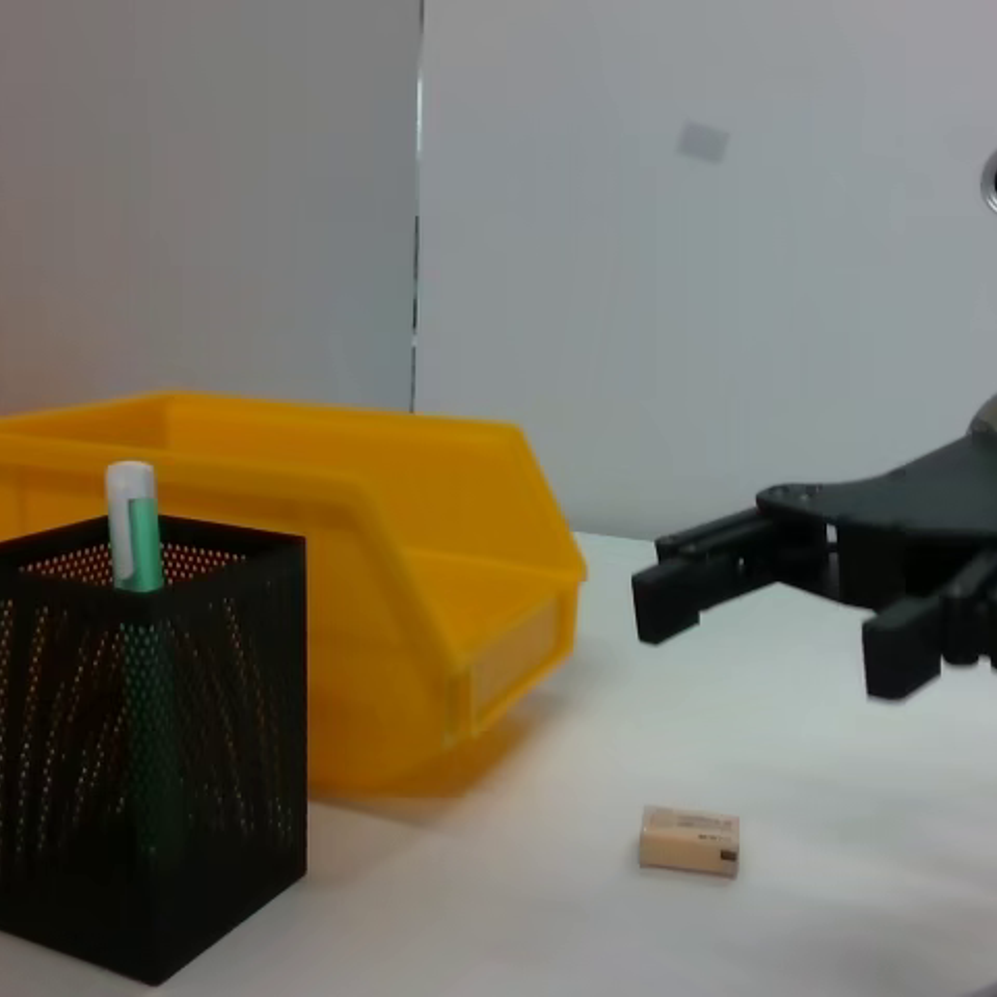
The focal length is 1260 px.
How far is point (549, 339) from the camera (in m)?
0.882
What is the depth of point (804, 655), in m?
0.631
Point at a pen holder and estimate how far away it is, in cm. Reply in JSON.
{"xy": [136, 771], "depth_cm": 33.3}
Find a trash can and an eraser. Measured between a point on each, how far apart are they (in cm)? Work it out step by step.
Trash can: at (406, 584), depth: about 42.2 cm
Eraser: at (692, 842), depth: about 40.9 cm
Difference in the image plane: about 12.4 cm
Depth difference = 42.2 - 40.9 = 1.3 cm
Distance = sqrt(difference in the image plane^2 + depth difference^2) = sqrt(12.4^2 + 1.3^2) = 12.5 cm
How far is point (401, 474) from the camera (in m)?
0.558
